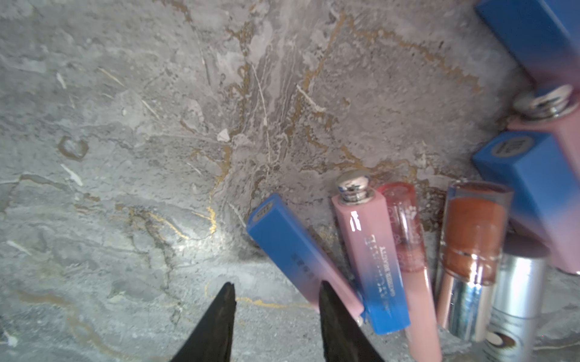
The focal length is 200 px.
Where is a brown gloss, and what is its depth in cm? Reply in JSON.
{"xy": [474, 231], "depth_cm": 9.7}
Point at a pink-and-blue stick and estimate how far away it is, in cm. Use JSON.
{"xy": [369, 256], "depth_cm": 9.8}
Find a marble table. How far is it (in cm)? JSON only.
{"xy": [141, 125], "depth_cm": 10.0}
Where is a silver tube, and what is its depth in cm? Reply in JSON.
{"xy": [515, 297], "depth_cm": 10.6}
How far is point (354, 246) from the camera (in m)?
0.096
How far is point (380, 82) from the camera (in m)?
0.097
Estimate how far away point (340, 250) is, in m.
0.118
